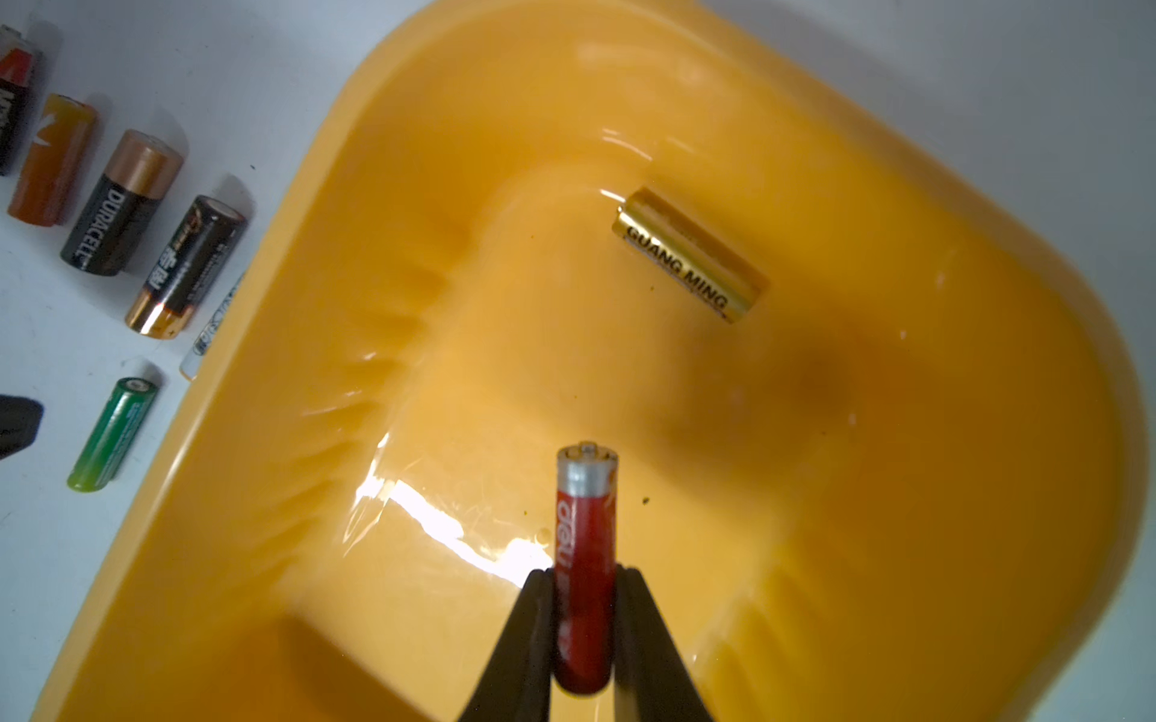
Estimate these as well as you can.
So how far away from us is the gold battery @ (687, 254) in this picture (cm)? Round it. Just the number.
12

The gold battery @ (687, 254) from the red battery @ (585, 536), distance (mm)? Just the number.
79

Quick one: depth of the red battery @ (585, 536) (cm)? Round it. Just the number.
8

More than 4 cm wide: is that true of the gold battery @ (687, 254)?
nope

